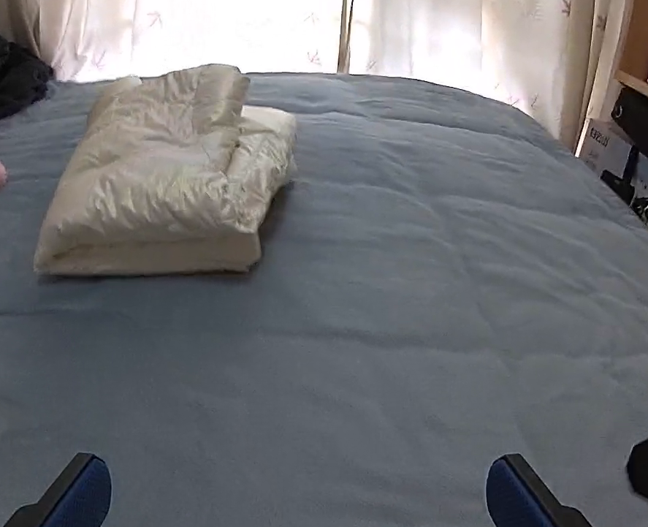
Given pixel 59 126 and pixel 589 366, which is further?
pixel 59 126

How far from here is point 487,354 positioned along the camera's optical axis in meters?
0.506

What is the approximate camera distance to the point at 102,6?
3.922 ft

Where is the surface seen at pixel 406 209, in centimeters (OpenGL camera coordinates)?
(13.2, 8.8, -71.3)

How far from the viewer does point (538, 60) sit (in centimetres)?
127.4

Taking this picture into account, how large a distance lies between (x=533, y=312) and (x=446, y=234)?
0.592 feet

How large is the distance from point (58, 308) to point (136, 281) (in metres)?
0.114

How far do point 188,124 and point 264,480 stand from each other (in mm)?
446

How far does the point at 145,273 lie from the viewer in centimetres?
55.9

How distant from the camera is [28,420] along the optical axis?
1.280 ft

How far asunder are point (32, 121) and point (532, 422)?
1.261 metres

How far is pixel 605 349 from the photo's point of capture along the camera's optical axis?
0.522m

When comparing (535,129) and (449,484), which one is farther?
(535,129)

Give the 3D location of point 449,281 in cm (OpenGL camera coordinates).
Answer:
(17.0, -2.2, -59.3)

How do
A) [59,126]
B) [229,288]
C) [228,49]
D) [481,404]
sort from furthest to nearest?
[228,49]
[59,126]
[229,288]
[481,404]

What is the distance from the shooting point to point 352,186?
0.748 metres

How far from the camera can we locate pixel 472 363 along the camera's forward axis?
0.493 m

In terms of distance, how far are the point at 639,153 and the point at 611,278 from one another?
0.801 metres

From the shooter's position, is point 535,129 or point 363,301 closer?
point 363,301

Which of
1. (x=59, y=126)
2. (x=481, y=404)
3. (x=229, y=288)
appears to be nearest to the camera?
(x=481, y=404)

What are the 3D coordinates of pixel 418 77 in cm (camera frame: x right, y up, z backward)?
(32.7, 64.5, -144.0)

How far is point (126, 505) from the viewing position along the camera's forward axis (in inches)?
13.14

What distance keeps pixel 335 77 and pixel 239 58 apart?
422mm
